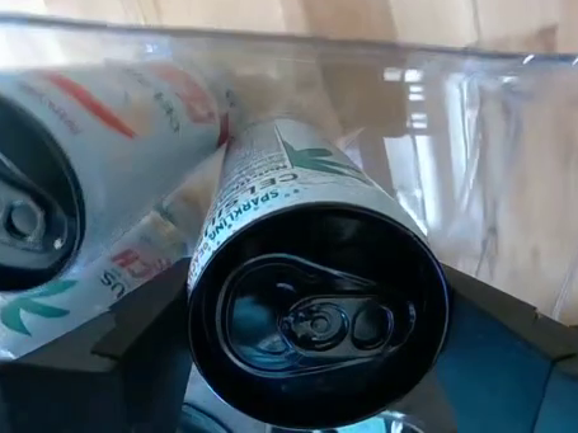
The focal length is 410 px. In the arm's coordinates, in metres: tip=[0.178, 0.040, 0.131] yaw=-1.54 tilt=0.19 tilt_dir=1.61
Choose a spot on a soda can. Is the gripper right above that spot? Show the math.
Soda can: pixel (315, 281)
Where the gripper would land: (315, 279)
Error right in the picture ≈ 0.002 m
Error up in the picture ≈ 0.015 m
Picture right, in the arm's axes = (cos(yaw), sin(yaw)) = (cos(-1.54), sin(-1.54)) = (0.031, -1.000)
Picture up, in the arm's axes = (-sin(yaw), cos(yaw)) = (1.000, 0.031)
Move = error right × picture right + error up × picture up = 0.002 × (0.031, -1.000) + 0.015 × (1.000, 0.031) = (0.015, -0.002) m
Target = tip + move = (0.178, 0.040) + (0.015, -0.002) = (0.193, 0.038) m
Distance to move = √(0.015² + (-0.002)²) = 0.015 m
Lined up (within 0.02 m)? 0.015 < 0.02, so yes
